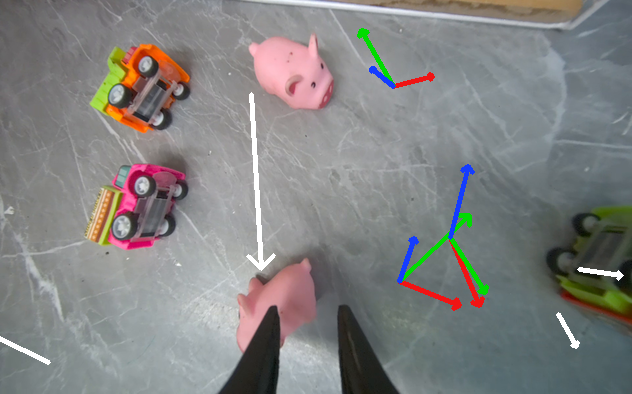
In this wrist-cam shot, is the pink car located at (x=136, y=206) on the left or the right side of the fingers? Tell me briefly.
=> For the pink car located at (x=136, y=206), it's left.
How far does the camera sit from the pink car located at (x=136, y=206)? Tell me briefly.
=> Estimated at 4.7in.
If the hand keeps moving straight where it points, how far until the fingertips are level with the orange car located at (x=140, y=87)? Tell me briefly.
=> Approx. 3.2in.
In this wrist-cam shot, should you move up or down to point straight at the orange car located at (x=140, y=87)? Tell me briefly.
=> Camera frame says up.
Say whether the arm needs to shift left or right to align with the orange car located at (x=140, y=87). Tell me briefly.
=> Hmm, left.
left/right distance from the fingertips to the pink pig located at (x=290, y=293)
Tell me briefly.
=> 0.3in left, more or less.
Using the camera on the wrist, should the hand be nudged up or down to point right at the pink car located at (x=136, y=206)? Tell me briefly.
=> It has to go up to point at the pink car located at (x=136, y=206).
